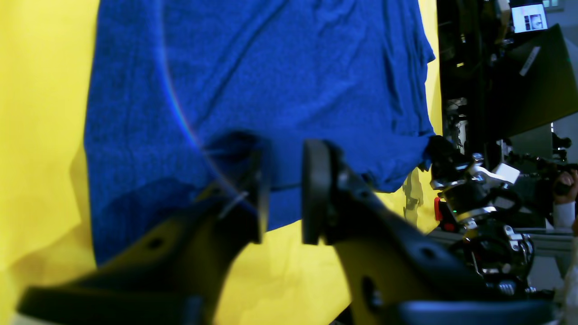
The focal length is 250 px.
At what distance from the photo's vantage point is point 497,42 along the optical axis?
697 mm

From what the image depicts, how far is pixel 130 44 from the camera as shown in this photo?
150mm

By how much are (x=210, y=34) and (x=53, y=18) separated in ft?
0.300

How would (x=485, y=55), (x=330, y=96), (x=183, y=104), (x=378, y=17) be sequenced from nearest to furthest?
(x=183, y=104) → (x=330, y=96) → (x=378, y=17) → (x=485, y=55)

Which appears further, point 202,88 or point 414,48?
point 414,48

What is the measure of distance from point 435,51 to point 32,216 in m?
0.800

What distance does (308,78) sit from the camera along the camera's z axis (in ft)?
0.886

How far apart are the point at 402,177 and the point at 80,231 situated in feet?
1.341

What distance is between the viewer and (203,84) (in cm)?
18.4

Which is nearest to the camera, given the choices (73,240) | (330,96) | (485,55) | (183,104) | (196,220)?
(196,220)

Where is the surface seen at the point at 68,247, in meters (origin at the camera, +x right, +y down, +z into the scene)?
(-0.119, 0.043, 0.128)

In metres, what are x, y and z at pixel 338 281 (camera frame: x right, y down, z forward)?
(0.054, 0.141, 0.294)

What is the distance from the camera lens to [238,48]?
0.674ft

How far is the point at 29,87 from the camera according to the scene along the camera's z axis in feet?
0.392

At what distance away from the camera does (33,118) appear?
0.120 meters

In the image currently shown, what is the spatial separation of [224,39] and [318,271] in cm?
24.5

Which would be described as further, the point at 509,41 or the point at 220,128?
the point at 509,41

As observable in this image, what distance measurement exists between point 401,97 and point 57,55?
460 millimetres

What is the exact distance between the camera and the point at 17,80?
0.116m

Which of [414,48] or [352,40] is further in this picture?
[414,48]

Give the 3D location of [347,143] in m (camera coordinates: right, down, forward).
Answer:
(0.069, -0.028, 0.315)

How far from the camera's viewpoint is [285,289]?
23.6cm

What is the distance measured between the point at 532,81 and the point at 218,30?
811mm
